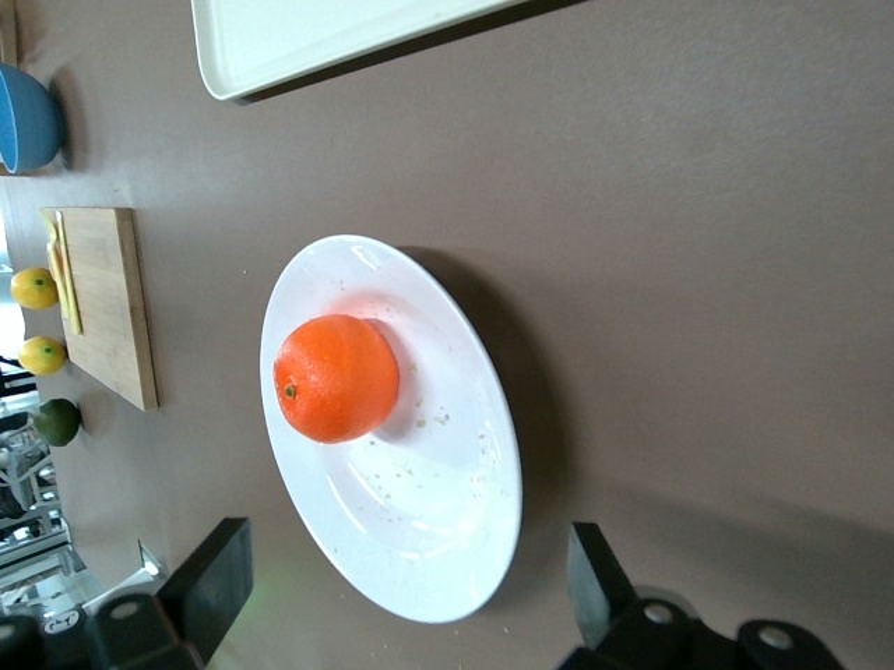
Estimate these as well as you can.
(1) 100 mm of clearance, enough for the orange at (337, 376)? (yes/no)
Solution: Yes
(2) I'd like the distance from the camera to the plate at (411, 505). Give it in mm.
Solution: 331
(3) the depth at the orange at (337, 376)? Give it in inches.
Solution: 11.2
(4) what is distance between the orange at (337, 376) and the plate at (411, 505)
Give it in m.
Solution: 0.102
